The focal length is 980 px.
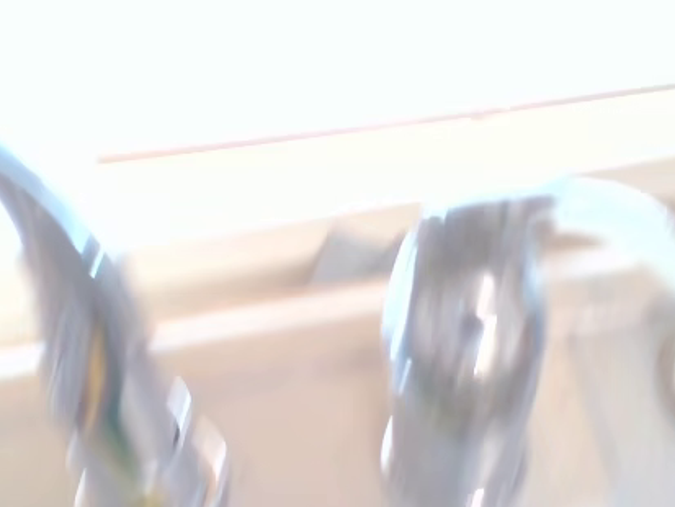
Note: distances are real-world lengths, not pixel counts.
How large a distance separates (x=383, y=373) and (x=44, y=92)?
0.203m

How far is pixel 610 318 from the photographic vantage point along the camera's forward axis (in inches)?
14.07

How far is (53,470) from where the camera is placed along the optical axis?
33.1 centimetres

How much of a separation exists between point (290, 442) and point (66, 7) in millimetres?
204

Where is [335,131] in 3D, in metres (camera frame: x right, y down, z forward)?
(-0.001, -0.060, 0.484)

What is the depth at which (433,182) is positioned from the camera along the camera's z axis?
51.6 centimetres

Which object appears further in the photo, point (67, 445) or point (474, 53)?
point (474, 53)

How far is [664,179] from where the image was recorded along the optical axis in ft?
1.745

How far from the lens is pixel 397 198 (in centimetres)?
51.9

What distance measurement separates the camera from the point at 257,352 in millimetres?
353

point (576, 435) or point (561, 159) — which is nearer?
point (576, 435)

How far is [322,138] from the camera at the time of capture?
1.592 feet

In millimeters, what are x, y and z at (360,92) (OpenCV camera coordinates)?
(11, -76, 467)

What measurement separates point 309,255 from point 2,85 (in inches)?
7.04

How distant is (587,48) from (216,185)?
0.193 m

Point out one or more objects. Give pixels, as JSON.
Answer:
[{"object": "lever handle", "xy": [466, 355]}, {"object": "spout", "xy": [74, 306]}]

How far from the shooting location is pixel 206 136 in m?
0.468
